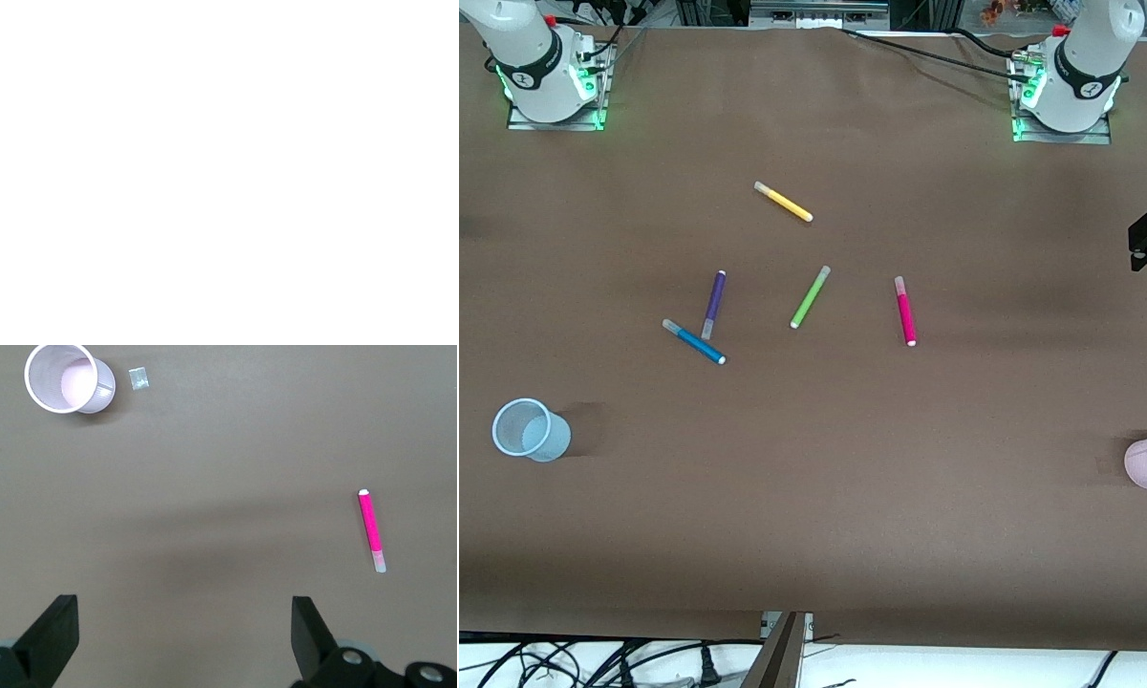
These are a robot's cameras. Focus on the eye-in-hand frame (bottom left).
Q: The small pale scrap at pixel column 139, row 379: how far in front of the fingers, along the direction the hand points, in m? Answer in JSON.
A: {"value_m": 0.381}
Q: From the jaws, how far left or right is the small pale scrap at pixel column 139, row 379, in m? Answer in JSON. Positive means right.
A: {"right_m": -0.093}
